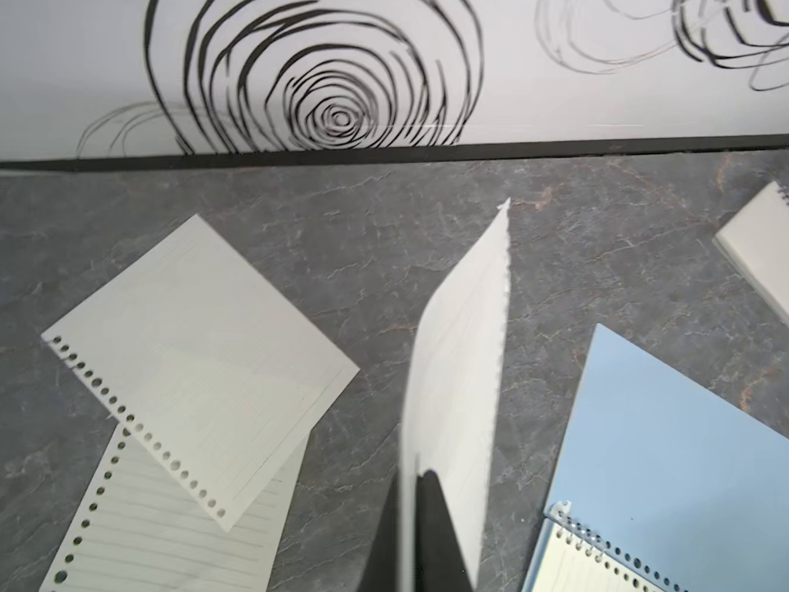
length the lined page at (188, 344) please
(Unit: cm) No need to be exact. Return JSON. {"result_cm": 20}
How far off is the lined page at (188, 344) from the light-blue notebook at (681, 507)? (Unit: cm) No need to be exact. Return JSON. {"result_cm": 46}
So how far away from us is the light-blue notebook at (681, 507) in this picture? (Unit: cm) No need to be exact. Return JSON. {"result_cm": 36}
